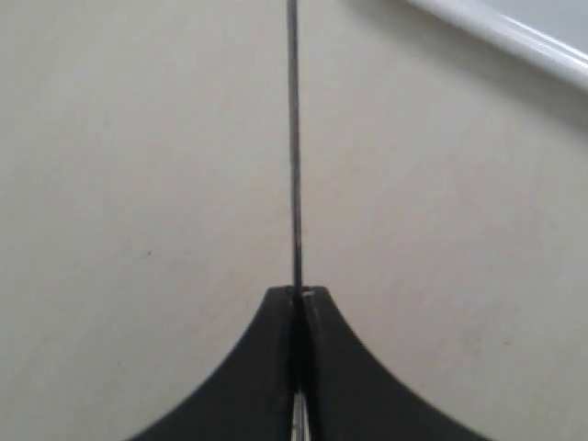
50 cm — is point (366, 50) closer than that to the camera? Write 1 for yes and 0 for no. 1
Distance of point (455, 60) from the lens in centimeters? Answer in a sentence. The photo places point (455, 60) at a depth of 22.5 cm.
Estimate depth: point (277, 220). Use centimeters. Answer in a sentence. Looking through the camera, point (277, 220) is about 23.0 cm away.
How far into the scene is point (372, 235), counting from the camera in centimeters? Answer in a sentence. Point (372, 235) lies at roughly 21.7 cm from the camera.
